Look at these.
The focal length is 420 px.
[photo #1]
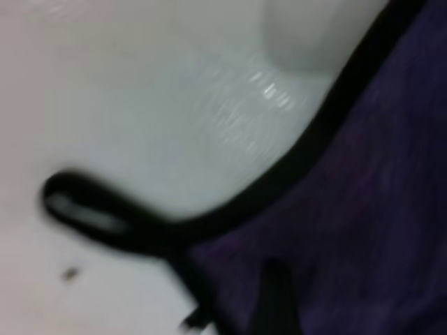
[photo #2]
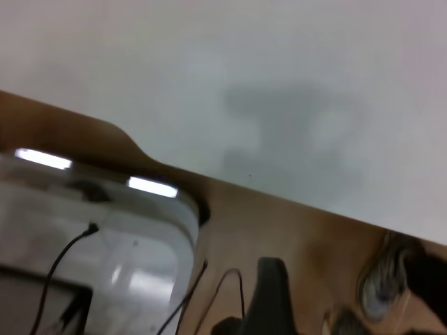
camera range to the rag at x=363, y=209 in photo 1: 13.2cm
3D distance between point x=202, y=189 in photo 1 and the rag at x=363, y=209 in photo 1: 5.2cm
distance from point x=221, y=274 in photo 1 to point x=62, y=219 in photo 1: 5.9cm
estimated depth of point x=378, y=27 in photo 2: 41.8cm
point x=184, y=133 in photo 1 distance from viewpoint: 14.1cm
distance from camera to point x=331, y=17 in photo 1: 12.8cm
